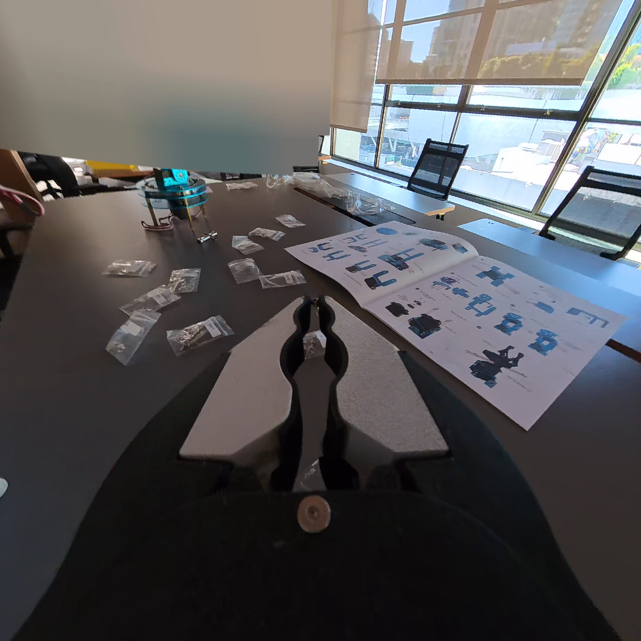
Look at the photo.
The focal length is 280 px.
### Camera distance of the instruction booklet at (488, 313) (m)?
Somewhere near 0.365 meters.

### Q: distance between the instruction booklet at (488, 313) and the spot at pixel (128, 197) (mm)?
Close to 822 millimeters.

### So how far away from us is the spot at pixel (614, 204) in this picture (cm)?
About 168.4 centimeters from the camera.

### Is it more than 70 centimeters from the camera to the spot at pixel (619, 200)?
yes

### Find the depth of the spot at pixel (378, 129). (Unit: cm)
It's about 420.7 centimeters away.

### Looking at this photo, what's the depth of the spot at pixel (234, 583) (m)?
The camera is 0.042 meters from the spot at pixel (234, 583).

